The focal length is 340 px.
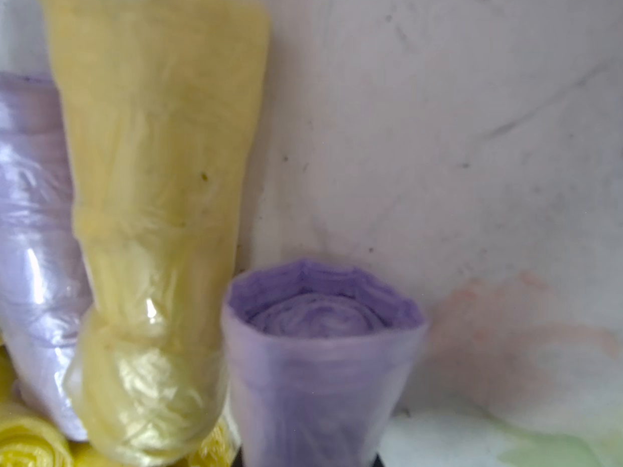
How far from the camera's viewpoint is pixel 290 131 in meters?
0.080

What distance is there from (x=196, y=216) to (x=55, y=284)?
5.1cm

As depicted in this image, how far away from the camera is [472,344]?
8.3 cm

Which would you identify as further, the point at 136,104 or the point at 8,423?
the point at 8,423

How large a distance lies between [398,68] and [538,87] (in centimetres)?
2.6

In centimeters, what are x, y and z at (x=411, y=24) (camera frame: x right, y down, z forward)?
(1.9, -3.7, 6.6)

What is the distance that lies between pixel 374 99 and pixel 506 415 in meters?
0.079

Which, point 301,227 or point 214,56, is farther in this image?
point 301,227

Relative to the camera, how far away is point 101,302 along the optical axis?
7.4 centimetres

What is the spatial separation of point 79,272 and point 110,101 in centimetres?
5.1

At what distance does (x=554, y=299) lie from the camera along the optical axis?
74 mm

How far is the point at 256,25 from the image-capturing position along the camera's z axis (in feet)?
0.216

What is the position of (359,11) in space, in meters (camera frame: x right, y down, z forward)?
(0.010, -0.041, 0.068)

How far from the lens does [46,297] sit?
0.290ft

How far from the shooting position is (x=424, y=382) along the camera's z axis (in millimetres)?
90

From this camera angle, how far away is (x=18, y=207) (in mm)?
81

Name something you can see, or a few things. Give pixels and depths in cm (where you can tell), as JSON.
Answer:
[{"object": "lilac roll", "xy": [321, 367]}, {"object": "yellow roll", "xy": [153, 186], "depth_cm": 6.3}]

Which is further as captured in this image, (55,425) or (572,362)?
(55,425)
